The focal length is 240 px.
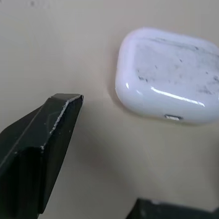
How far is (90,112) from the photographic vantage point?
10.1cm

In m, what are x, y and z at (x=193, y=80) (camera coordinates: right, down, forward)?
(0.032, -0.011, 0.091)

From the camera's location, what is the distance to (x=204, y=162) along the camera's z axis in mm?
96

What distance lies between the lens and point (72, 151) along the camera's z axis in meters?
0.093

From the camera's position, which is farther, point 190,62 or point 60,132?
point 190,62

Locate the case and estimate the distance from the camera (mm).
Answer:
(172,73), 91 mm

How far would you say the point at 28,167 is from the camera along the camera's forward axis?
6.5cm

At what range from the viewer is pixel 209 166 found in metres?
0.096

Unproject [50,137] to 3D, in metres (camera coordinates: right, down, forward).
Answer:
(-0.016, 0.008, 0.068)

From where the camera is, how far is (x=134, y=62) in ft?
0.304

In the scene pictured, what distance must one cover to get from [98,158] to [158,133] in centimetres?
2.7

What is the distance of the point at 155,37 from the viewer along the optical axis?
3.90 inches

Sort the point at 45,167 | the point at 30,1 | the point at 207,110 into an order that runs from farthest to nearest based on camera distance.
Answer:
the point at 30,1
the point at 207,110
the point at 45,167

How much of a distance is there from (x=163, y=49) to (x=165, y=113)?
0.087ft

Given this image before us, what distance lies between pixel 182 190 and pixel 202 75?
4.6 centimetres

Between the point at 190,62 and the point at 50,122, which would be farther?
the point at 190,62

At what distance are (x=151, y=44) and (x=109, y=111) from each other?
0.032 meters

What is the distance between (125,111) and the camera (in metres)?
0.103
